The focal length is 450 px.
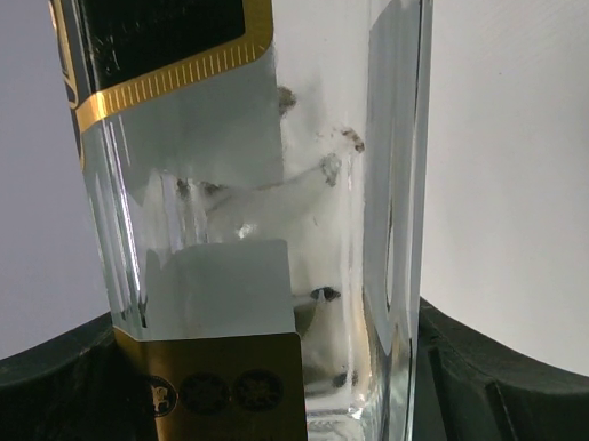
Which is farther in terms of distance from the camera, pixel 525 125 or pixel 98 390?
pixel 525 125

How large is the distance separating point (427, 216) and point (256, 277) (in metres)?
0.28

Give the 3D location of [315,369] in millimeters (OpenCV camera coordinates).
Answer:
(4, 29, 86)

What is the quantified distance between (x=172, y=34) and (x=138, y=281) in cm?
4.4

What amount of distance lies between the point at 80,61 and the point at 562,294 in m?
0.27

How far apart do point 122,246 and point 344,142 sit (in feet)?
0.15

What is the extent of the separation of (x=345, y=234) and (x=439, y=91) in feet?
0.90

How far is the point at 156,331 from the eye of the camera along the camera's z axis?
0.09m

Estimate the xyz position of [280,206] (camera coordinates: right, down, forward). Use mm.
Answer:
(-2, -3, 82)

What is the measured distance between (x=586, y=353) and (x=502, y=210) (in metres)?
0.10

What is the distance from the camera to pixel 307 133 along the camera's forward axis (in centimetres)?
8.0

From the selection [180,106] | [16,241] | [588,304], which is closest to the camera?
[180,106]

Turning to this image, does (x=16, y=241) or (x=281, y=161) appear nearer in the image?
(x=281, y=161)

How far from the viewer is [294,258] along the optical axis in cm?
8.3

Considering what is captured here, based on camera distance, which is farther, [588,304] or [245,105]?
[588,304]

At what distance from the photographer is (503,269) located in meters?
0.29

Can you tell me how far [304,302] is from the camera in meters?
0.08

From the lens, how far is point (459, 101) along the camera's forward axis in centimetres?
31.0

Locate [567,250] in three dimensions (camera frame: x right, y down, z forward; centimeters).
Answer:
(15.7, 1.7, 25.2)

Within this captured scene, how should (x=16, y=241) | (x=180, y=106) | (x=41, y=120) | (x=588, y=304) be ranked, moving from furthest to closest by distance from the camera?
1. (x=41, y=120)
2. (x=16, y=241)
3. (x=588, y=304)
4. (x=180, y=106)

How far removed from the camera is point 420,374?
0.10 m

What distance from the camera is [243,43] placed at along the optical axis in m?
0.07

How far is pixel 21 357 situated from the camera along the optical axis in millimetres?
84
